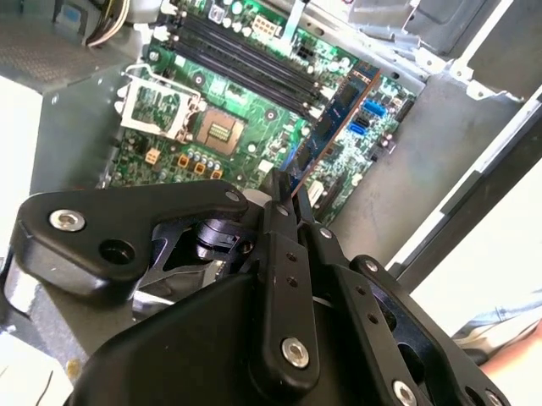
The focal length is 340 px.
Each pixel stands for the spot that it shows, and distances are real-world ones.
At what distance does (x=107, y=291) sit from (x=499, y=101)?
24.5 centimetres

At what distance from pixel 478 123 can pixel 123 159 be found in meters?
0.323

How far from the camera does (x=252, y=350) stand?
0.065 metres

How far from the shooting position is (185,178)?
36.1 centimetres

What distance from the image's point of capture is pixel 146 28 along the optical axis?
11.39 inches

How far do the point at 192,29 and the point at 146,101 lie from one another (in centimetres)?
8.2

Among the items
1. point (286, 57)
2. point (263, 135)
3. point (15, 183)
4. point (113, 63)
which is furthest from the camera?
point (263, 135)

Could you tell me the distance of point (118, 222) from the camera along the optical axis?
76 millimetres

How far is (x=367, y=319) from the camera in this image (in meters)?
0.080

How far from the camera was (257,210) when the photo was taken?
0.123m

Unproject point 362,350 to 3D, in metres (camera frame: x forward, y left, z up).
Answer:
(0.071, -0.020, -0.032)

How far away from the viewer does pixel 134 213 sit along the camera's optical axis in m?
0.081

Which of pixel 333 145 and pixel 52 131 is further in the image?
pixel 333 145

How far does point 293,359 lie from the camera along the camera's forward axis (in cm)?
6.1

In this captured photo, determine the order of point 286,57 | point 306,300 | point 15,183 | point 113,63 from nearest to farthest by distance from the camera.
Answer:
point 306,300, point 15,183, point 113,63, point 286,57

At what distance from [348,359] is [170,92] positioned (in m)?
0.288

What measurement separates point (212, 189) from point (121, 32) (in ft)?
0.870

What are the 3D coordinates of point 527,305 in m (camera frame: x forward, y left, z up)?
(0.733, -0.568, -0.229)

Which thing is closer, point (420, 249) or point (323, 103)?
point (420, 249)

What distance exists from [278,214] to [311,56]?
23.0 cm

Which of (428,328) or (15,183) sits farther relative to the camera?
(15,183)

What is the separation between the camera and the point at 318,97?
30.9 centimetres

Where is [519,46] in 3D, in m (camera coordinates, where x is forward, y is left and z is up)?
(0.231, -0.174, 0.108)
